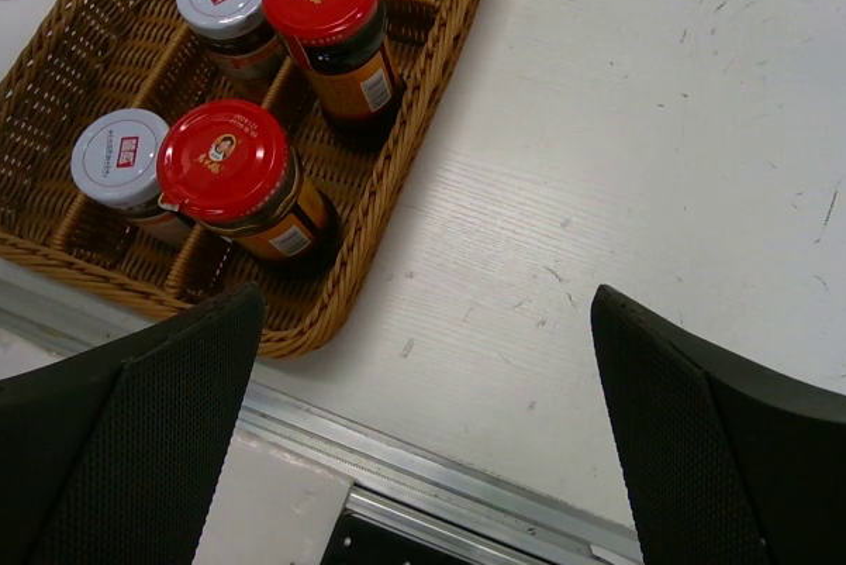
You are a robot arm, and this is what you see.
- the wicker tray seen at [114, 47] depth from viewpoint: 45.3 cm
- left or right the wicker tray seen at [114, 47]: Left
